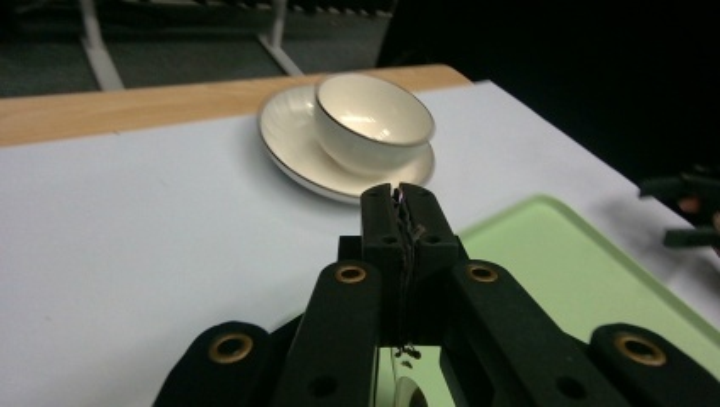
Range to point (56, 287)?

0.225 metres

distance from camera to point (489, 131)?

0.539 metres

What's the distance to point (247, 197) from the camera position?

0.318 metres

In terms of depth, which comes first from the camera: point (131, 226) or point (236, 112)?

Point (131, 226)

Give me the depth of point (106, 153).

0.308 metres

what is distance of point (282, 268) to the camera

0.280 metres

